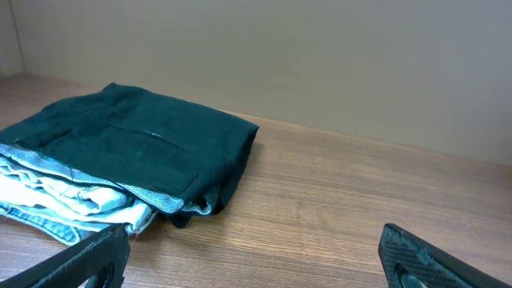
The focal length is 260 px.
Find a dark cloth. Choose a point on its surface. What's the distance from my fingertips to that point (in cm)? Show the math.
Where the fingertips would meet: pixel (253, 236), depth ≈ 9.5 cm
Dark cloth: pixel (145, 139), depth ≈ 32.9 cm
Forward = object depth - fingertip depth = 32.9 - 9.5 = 23.4 cm
Right of the fingertips ≈ -14.0 cm
Down from the fingertips ≈ -4.0 cm
Straight-line distance = sqrt(forward^2 + right^2 + down^2) = sqrt(23.4^2 + (-14.0)^2 + (-4.0)^2) = 27.6 cm
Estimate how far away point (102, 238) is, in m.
0.080
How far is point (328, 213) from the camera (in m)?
0.377
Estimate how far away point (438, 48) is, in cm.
52.7
